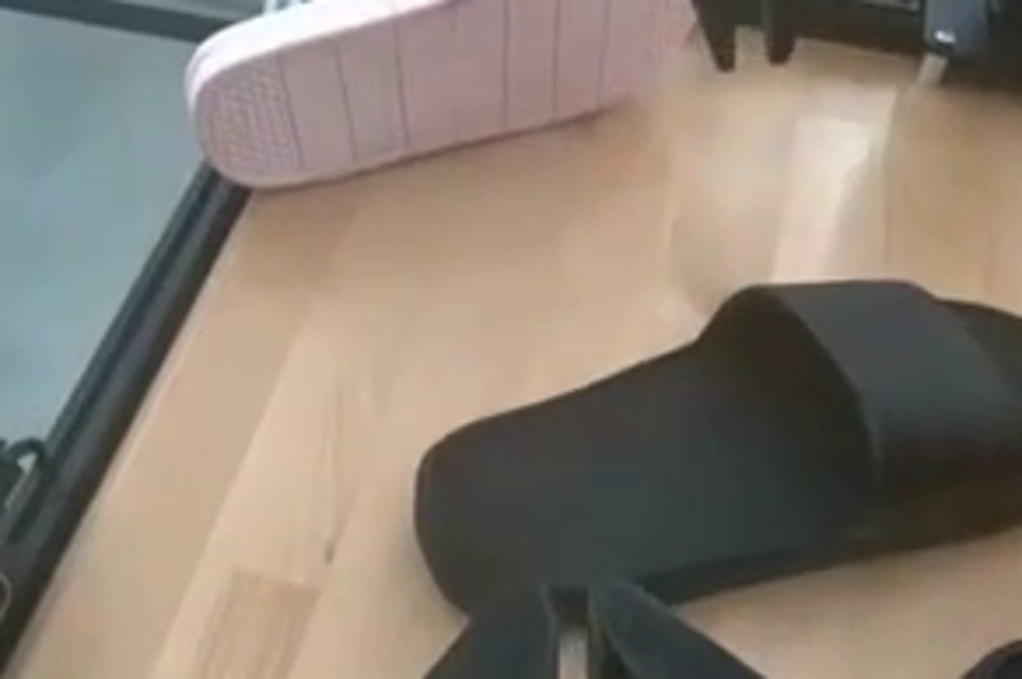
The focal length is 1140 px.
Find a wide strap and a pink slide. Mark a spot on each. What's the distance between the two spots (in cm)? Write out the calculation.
Wide strap: pixel (869, 330), depth ≈ 40.1 cm
Pink slide: pixel (526, 26), depth ≈ 49.2 cm
Difference across the image ≈ 18.4 cm
Depth difference = 49.2 - 40.1 = 9.1 cm
Total distance = sqrt(difference across the image^2 + depth difference^2) = sqrt(18.4^2 + 9.1^2) = 20.5 cm
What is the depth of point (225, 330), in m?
0.48
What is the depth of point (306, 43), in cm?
46.1
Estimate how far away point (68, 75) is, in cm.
184.3
